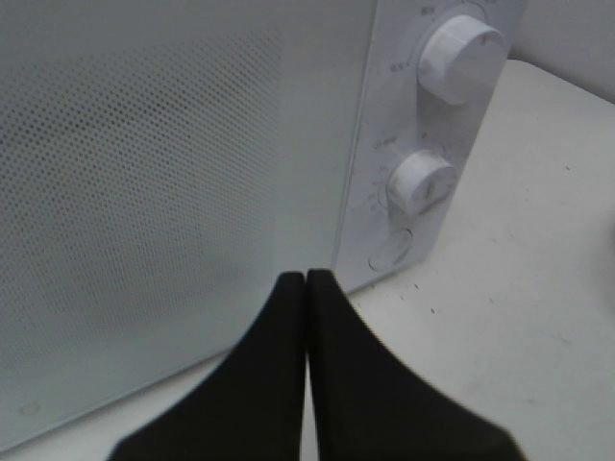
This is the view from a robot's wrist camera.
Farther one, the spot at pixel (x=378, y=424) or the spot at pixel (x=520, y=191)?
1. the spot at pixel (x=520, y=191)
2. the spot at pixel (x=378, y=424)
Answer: 1
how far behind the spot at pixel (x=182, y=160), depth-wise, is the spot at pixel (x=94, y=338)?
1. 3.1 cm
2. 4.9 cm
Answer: 1
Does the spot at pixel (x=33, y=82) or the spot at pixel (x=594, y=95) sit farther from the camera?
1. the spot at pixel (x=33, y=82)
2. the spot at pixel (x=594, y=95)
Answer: 2
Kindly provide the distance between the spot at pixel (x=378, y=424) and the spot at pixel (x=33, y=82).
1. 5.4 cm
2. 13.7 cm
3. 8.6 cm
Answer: 2
